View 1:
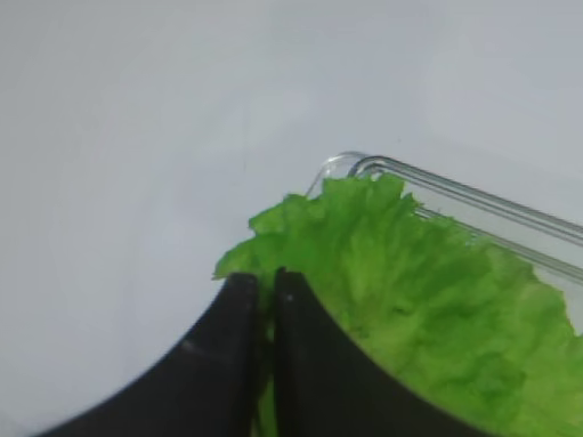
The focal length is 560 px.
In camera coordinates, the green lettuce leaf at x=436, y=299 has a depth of 0.17 m.
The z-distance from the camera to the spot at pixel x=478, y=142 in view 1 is 0.26 m.
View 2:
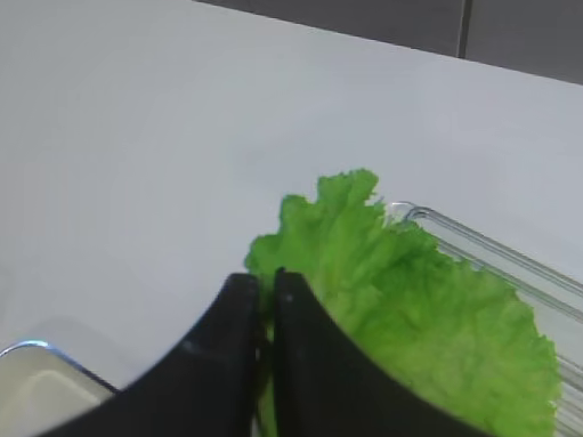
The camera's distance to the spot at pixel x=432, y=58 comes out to 0.42 m.
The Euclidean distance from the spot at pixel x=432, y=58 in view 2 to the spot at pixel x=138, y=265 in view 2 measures 0.26 m.
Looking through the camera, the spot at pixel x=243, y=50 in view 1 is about 0.31 m away.
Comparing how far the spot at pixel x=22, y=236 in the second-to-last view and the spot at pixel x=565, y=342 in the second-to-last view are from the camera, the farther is the spot at pixel x=22, y=236 in the second-to-last view.
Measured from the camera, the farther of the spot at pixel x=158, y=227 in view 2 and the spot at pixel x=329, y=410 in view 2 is the spot at pixel x=158, y=227 in view 2.
